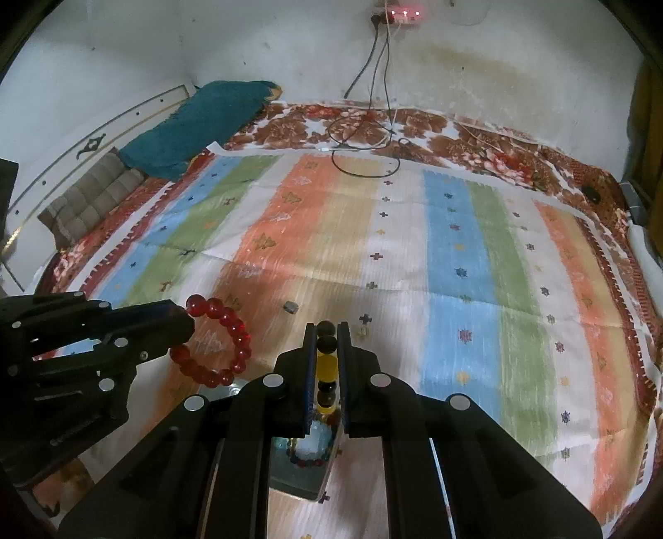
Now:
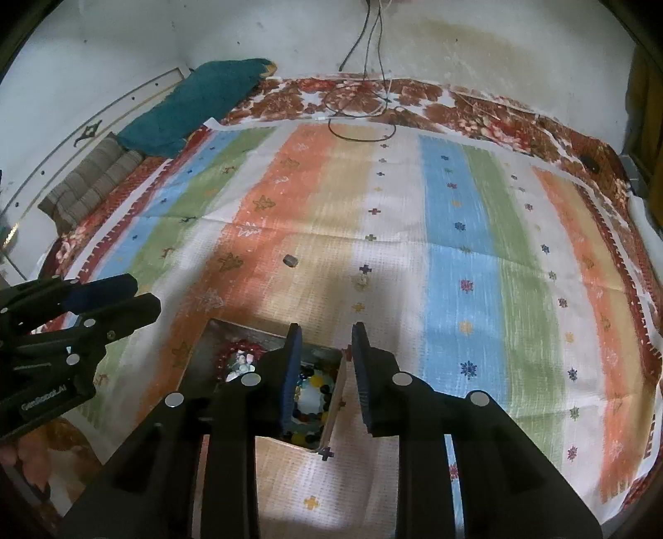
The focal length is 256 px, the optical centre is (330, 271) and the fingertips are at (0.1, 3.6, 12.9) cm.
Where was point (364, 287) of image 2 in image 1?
[363, 338]
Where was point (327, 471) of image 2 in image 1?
[322, 513]
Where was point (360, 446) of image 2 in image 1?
[355, 492]
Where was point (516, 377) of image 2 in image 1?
[509, 425]
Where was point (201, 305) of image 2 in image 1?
[199, 348]
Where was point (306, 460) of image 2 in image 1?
[303, 503]
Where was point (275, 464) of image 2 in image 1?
[273, 506]
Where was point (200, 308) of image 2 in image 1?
[199, 350]
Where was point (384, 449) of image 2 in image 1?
[377, 497]
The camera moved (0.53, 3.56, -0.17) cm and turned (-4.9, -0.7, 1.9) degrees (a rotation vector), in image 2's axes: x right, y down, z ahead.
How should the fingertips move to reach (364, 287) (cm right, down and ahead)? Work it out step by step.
In image 1: (363, 338)
Lens distortion: too large to triangulate
Depth ≈ 32.0 cm
Right of the camera = (x - centre x) * depth / focal length = (364 - 330) * 32.0 / 256 = 4.2 cm
Down from the camera = (y - centre y) * depth / focal length = (287 - 271) * 32.0 / 256 = 2.0 cm
From the fingertips = (right, down, depth) - fingertips = (4.2, 2.0, 32.0) - (0.1, 3.6, 12.9) = (4.1, -1.6, 19.1) cm
Is that point where the fingertips would close? no
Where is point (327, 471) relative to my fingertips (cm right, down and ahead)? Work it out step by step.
In image 1: (322, 513)
Lens distortion: too large to triangulate
Depth ≈ 19.2 cm
Right of the camera ≈ -0.4 cm
Down from the camera ≈ 19.4 cm
From the fingertips = (right, down, depth) - fingertips = (-0.4, 19.4, 19.2) - (0.1, 3.6, 12.9) = (-0.5, 15.8, 6.3) cm
Is that point where the fingertips would close? no
